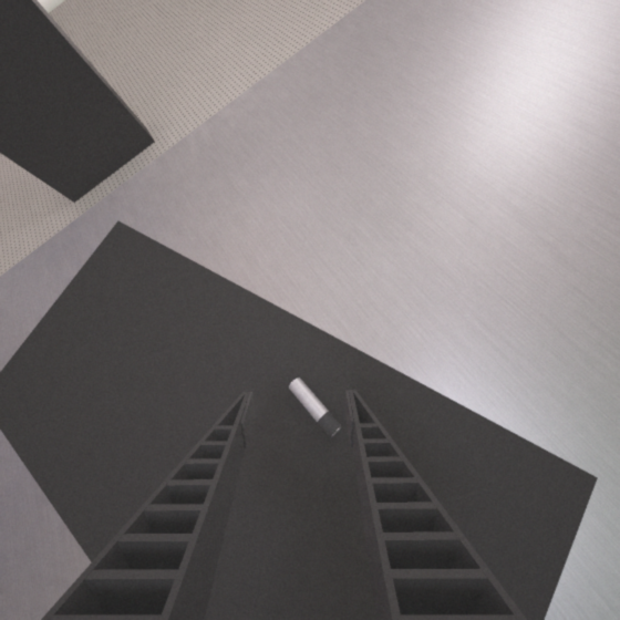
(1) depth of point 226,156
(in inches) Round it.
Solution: 13 in
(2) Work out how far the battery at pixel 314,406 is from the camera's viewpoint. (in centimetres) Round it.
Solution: 20 cm
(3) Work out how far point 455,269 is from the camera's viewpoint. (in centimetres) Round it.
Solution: 21 cm
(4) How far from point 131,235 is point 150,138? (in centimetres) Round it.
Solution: 162 cm
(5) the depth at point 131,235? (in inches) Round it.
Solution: 13 in
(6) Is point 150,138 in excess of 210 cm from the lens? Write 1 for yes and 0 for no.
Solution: 0
